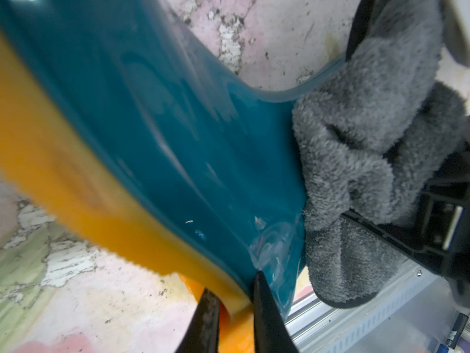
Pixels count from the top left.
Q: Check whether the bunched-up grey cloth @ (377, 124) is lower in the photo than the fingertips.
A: no
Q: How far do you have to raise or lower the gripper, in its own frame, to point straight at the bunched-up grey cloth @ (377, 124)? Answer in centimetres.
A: 6.8 centimetres up
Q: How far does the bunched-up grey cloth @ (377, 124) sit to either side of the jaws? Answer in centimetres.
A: 5.9 centimetres right
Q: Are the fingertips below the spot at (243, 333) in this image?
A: no
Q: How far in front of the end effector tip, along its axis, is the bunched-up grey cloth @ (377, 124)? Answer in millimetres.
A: 19 millimetres
